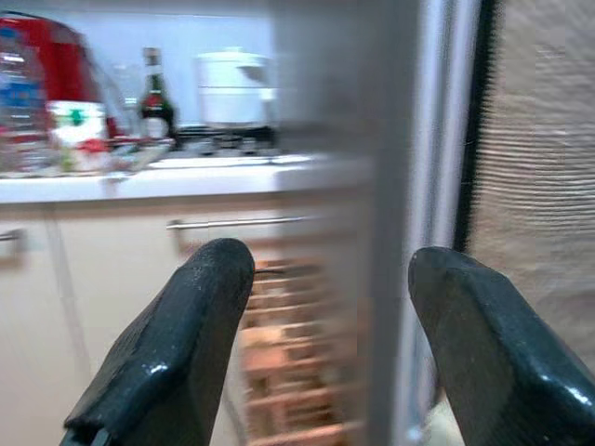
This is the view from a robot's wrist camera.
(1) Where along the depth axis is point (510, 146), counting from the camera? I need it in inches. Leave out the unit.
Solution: 5.5
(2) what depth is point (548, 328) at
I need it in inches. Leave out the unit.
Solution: 2.5
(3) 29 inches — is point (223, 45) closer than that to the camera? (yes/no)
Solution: No.
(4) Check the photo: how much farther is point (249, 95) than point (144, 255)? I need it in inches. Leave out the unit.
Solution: 8.6
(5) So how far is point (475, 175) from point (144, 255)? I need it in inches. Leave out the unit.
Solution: 23.7
